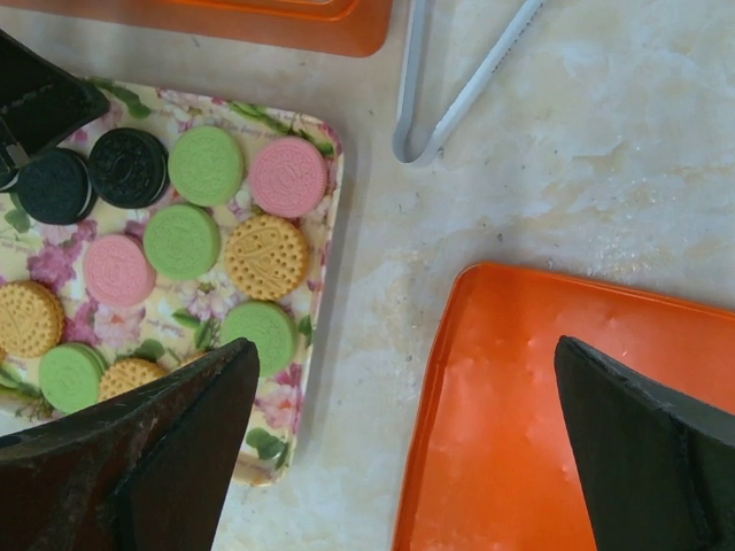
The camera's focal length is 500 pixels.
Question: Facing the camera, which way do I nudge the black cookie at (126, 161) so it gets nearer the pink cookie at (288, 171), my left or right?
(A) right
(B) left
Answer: B

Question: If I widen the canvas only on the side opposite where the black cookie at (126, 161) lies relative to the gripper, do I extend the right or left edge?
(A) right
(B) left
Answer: A

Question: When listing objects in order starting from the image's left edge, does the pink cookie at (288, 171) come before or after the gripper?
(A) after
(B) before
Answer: B

